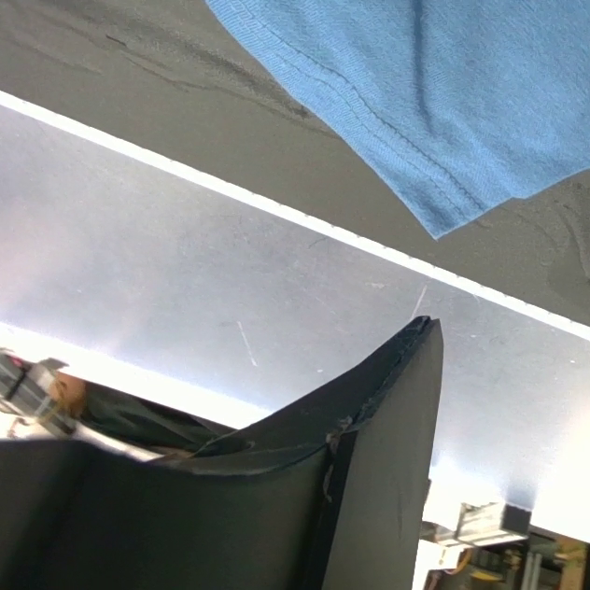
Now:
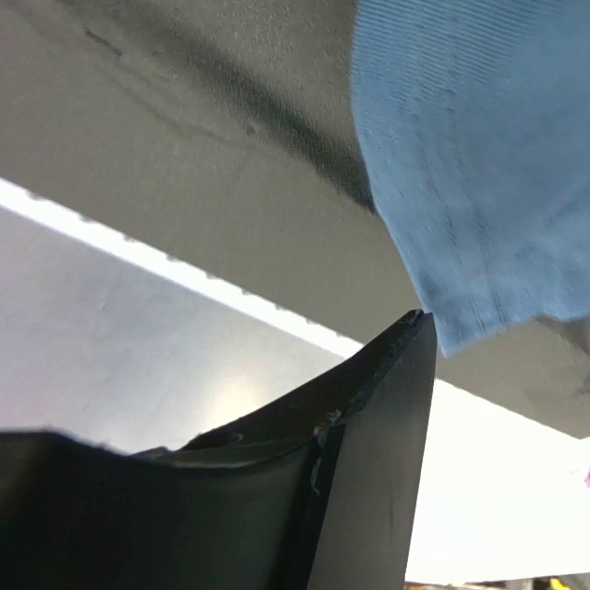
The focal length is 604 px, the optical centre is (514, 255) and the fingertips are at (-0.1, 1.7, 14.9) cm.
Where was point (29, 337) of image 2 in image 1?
[235, 273]
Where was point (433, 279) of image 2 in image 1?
[388, 165]
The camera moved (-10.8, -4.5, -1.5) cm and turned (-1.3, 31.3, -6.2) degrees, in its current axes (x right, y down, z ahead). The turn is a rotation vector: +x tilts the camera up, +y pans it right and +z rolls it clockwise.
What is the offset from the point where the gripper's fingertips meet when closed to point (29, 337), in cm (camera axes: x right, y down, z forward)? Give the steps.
In image 1: (235, 273)
Lens distortion: small
Corrected for the turn = (235, 273) rotated by (1.3, -31.3, 6.2) degrees = (-384, 191)
Parallax in x = -384 - 29 = -413 px
Pixels from centre = -384 - 514 = -898 px
Depth = (focal length * move right - pixels from centre * move ahead) / parallax = (604 * (-10.8) - (-898) * (-1.5)) / (-413) = (-6523.2 - 1347) / (-413) = -7870.2 / (-413) = 19.1 cm
Right of the camera ≈ -15.6 cm
Down from the camera ≈ 2.6 cm
Offset = (right, down, depth) - fingertips = (-15.6, 2.6, 19.1) - (-0.1, 1.7, 14.9) = (-15.5, 0.9, 4.2) cm
Between the fingers? no
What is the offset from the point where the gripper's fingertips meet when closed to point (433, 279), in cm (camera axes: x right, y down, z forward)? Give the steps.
In image 1: (388, 165)
Lens distortion: small
Corrected for the turn = (388, 165) rotated by (1.3, -31.3, 6.2) degrees = (-34, 78)
Parallax in x = -34 - 433 = -467 px
Pixels from centre = -34 - 514 = -548 px
Depth = (focal length * move right - pixels from centre * move ahead) / parallax = (604 * (-10.8) - (-548) * (-1.5)) / (-467) = (-6523.2 - 822) / (-467) = -7345.2 / (-467) = 15.7 cm
Right of the camera = (x - centre x) * depth / focal length = (433 - 514) * 15.7 / 604 = -2.1 cm
Down from the camera = (y - centre y) * depth / focal length = (279 - 255) * 15.7 / 604 = 0.6 cm
Offset = (right, down, depth) - fingertips = (-2.1, 0.6, 15.7) - (-0.1, 1.7, 14.9) = (-2.0, -1.1, 0.8) cm
Between the fingers? maybe
